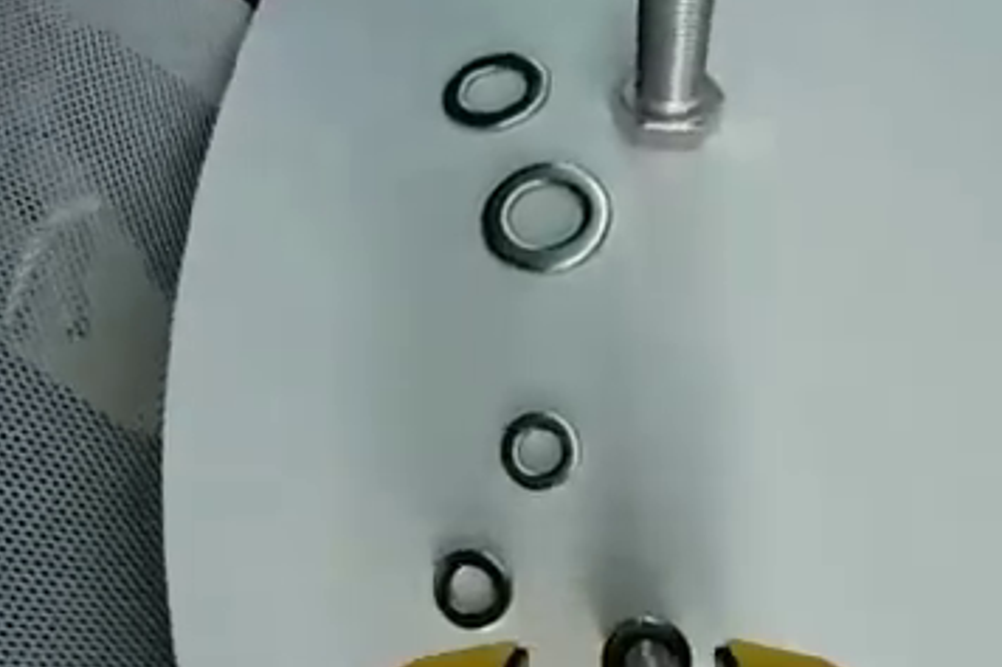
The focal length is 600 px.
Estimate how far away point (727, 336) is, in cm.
15.1
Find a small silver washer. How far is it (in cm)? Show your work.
Position in the image: (567, 175)
Endpoints: (482, 218), (609, 218)
Size in the image = 609 - 482 = 127 px
Actual size ≈ 3.6 cm
Depth = focal length × actual size / size in the image = 600 × 3.6 / 127 = 17.0 cm
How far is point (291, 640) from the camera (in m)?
0.133
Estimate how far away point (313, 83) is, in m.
0.191
